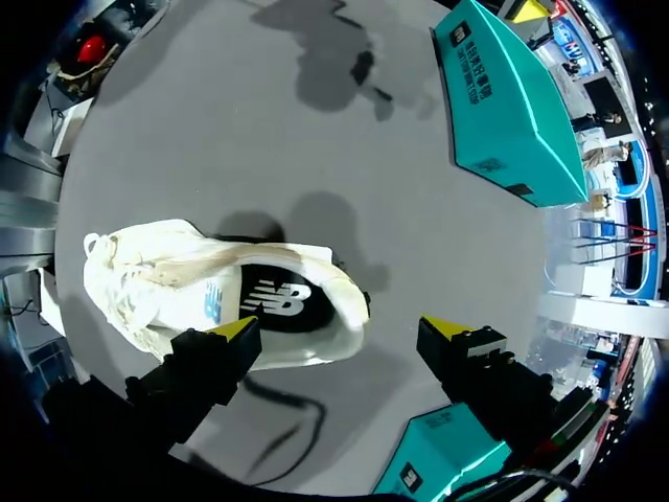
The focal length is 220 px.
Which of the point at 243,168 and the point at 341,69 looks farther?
the point at 341,69

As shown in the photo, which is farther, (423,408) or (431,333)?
(423,408)

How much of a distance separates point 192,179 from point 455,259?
33.5cm

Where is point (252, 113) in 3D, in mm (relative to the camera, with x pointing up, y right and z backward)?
(145, -95, -208)

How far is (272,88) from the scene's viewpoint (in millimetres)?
212

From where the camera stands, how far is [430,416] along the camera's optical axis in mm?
254

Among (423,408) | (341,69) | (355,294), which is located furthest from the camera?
(423,408)

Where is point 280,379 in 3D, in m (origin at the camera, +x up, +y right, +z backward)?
(-0.156, -0.064, -0.212)

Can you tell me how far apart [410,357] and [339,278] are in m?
0.20

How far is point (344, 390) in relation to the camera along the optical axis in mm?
230

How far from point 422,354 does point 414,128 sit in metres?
0.27

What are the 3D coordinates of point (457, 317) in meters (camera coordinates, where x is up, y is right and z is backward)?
(-0.109, 0.173, -0.272)

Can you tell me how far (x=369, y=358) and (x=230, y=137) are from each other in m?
0.30

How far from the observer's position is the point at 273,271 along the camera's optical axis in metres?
0.18

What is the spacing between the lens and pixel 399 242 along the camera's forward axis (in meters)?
0.25

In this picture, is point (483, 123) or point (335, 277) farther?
point (483, 123)

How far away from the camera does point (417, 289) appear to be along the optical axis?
25.4 cm

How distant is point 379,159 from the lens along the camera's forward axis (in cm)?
24.4

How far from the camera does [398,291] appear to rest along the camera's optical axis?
0.25 metres

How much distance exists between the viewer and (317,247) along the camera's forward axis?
0.22 metres

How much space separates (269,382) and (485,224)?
370mm

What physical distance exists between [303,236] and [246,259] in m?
0.10

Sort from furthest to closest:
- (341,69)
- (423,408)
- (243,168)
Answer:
(423,408)
(341,69)
(243,168)
